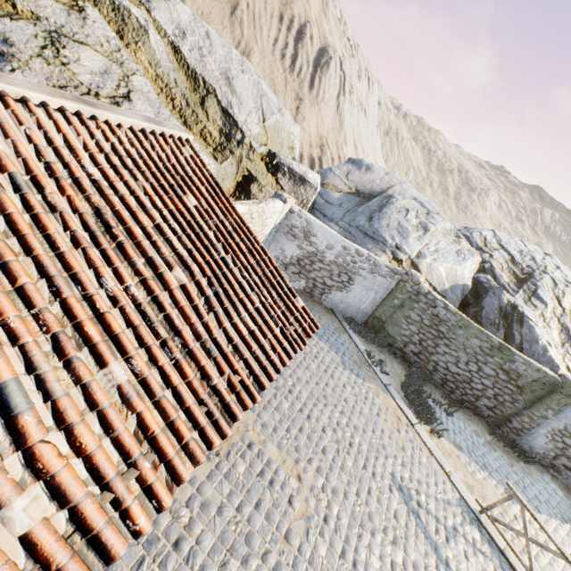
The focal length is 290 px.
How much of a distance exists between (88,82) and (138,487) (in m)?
9.73

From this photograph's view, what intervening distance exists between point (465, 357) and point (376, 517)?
732 centimetres

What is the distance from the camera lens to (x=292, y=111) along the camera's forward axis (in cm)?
2938

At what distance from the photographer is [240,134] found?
1066 centimetres

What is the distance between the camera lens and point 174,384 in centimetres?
261

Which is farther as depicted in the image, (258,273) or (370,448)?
(370,448)

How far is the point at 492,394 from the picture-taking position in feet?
35.9

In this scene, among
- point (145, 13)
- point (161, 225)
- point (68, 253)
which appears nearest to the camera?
point (68, 253)

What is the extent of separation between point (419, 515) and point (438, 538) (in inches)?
20.2

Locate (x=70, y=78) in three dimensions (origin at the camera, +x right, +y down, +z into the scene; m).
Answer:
(-5.53, -5.32, 7.35)

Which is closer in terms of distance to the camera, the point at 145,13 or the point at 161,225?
the point at 161,225

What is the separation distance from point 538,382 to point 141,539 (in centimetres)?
1261

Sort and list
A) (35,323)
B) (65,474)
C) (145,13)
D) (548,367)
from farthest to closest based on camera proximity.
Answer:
(548,367) → (145,13) → (35,323) → (65,474)

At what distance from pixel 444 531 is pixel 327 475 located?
316cm

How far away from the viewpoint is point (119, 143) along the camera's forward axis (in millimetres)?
3881

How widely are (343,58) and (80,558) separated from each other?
49.2 meters

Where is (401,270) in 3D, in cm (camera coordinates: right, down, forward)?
(465, -59, 1139)

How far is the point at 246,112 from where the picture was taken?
11273mm

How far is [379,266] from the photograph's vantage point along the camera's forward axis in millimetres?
11391

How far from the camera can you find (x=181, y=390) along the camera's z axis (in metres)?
2.62

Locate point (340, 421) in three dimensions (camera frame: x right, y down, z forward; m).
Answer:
(1.49, 3.70, 7.77)

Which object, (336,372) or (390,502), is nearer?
(390,502)

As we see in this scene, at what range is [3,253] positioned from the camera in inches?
86.9
